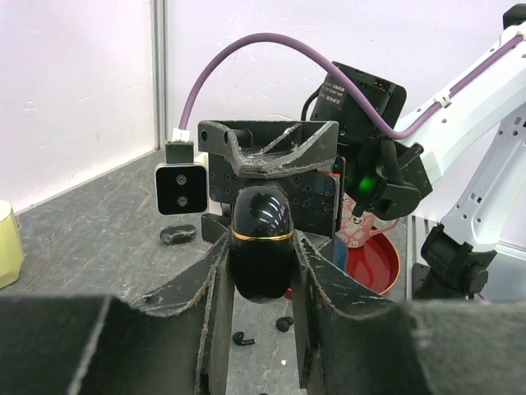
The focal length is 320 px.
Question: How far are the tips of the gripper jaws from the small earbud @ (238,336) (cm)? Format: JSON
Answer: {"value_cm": 33.2}

